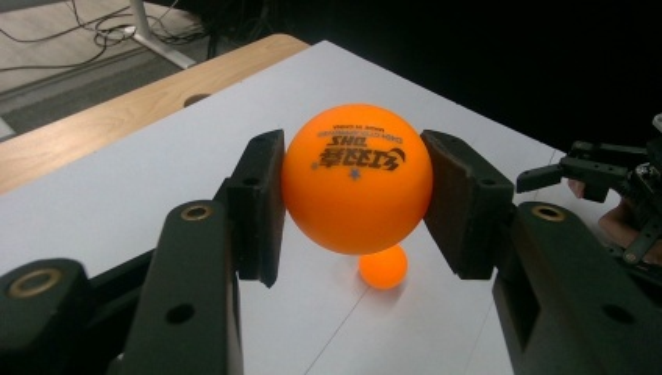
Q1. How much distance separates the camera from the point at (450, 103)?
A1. 19.9in

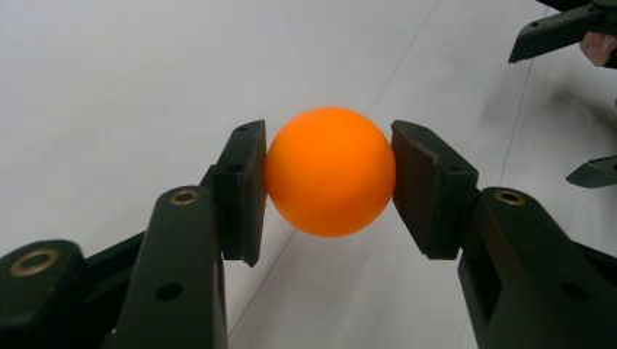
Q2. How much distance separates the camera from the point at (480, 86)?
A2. 9.3in

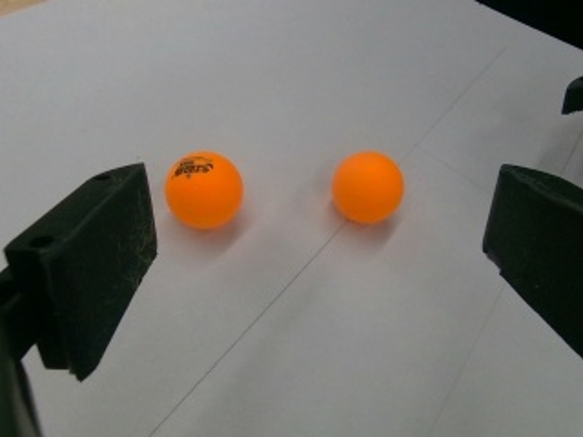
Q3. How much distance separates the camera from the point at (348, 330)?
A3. 7.7in

